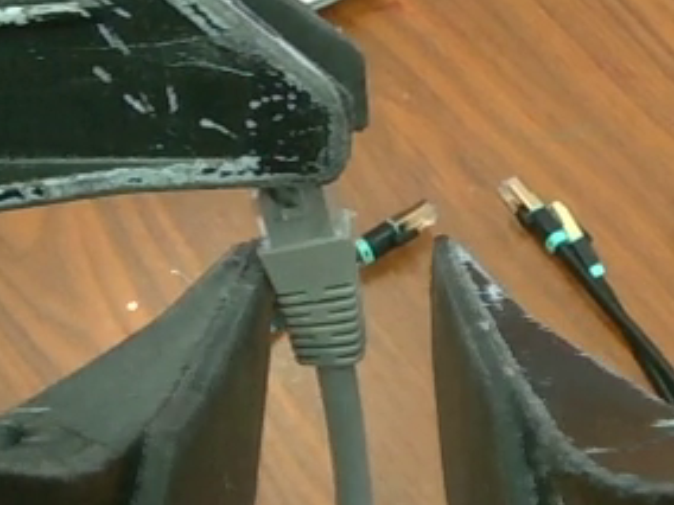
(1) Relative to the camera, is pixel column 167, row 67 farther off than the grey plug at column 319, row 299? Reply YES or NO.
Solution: NO
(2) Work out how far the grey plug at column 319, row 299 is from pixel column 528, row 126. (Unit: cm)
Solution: approx. 38.9 cm
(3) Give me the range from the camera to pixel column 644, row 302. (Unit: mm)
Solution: approx. 464 mm
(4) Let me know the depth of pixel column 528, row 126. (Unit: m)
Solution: approx. 0.503 m
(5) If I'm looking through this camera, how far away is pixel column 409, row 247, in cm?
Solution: approx. 47.2 cm
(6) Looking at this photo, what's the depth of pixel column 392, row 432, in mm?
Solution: approx. 436 mm
